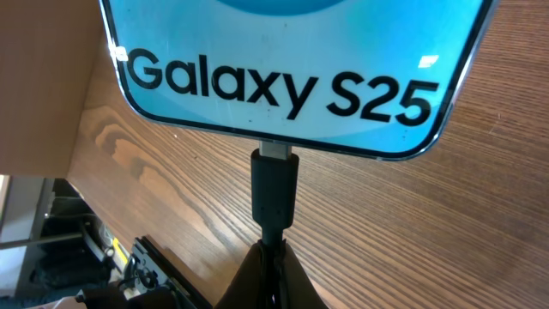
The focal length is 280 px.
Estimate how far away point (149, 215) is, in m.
0.518
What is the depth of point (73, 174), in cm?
73.2
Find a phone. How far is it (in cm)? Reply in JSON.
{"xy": [330, 75], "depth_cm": 5.0}
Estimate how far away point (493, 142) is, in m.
0.239
